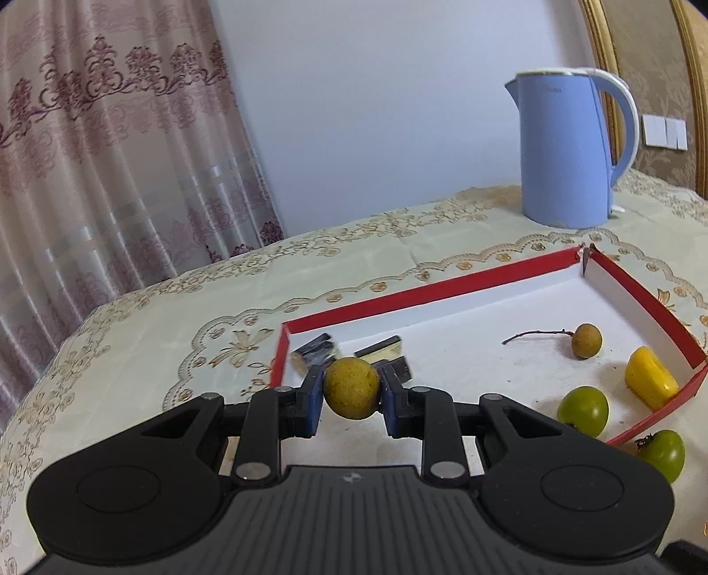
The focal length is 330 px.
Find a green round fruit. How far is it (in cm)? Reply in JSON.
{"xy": [583, 410], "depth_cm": 14.7}
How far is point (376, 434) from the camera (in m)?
0.211
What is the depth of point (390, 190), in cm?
116.2
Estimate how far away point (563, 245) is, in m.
0.358
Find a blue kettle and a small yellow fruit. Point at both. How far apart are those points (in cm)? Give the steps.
Blue kettle: at (569, 174), depth ≈ 36.1 cm
Small yellow fruit: at (352, 384), depth ≈ 12.8 cm
Offset across the image ≈ 35.9 cm
Depth offset = 36.1 - 12.8 = 23.3 cm
Straight-line distance = √(offset across the image² + depth offset²) = √(35.9² + 23.3²) = 42.8 cm
